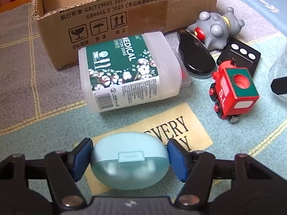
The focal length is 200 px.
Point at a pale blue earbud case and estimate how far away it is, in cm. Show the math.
Location: (129, 160)
Endpoints: (90, 164), (168, 157)
Span in the image = √((168 - 90)² + (164 - 157)²) = 78 px
Physical span ≈ 5.3 cm
Distance from the camera = focal length · physical span / span in the image = 200 · 5.3 / 78 = 13.6 cm
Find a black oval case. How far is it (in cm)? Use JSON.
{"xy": [197, 53], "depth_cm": 23.1}
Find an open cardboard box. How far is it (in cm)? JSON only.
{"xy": [121, 9], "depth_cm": 20.4}
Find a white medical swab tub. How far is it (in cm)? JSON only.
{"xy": [129, 72], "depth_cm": 15.7}
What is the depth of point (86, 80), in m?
0.16
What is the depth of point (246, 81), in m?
0.16
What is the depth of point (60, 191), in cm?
6.4
